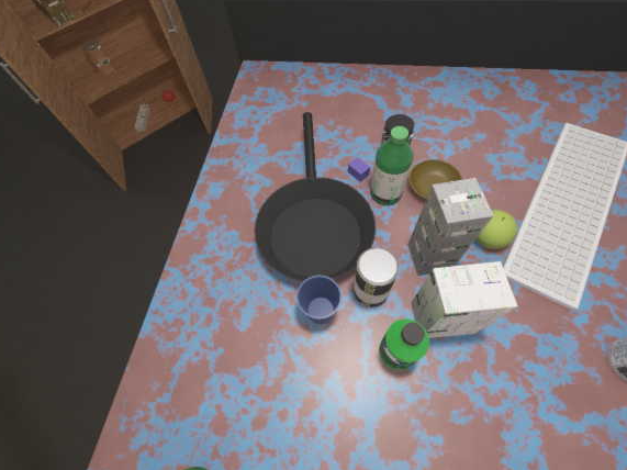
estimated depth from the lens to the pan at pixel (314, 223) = 721 mm
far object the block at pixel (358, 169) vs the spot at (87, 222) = the spot at (87, 222)
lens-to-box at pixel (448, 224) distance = 487 mm
